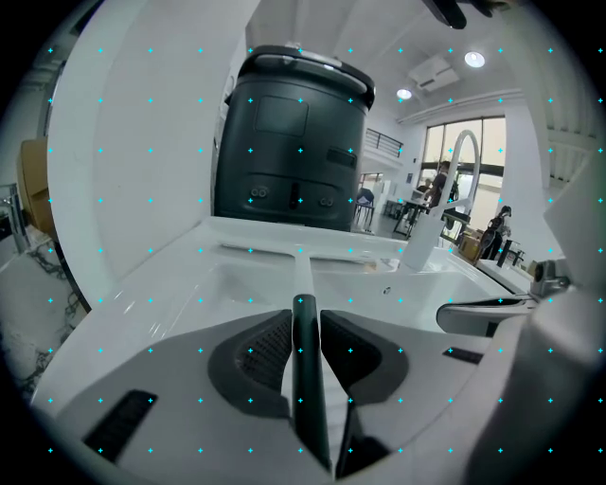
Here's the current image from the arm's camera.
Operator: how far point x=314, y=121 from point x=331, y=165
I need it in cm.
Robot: 15.2
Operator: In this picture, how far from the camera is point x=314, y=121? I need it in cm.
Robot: 37.4
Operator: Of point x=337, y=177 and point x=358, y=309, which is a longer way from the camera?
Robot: point x=337, y=177
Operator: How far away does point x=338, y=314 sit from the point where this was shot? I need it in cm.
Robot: 9.6
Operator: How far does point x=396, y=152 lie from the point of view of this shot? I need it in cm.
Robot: 475.4
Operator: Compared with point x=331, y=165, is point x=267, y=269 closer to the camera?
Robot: Yes
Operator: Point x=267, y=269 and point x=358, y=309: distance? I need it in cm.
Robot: 17.1
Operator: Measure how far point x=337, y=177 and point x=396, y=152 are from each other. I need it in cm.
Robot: 655.1
